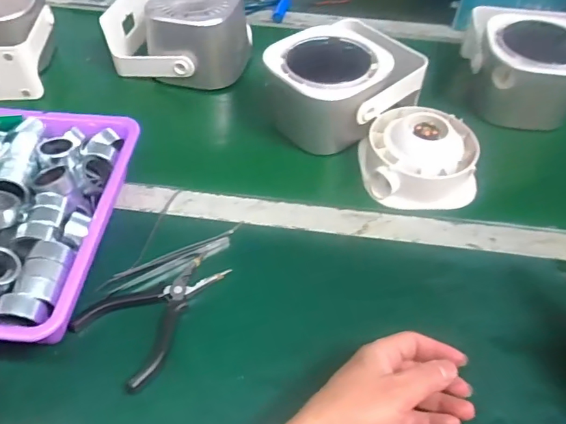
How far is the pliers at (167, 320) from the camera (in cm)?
48.2
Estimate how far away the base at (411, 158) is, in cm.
60.2
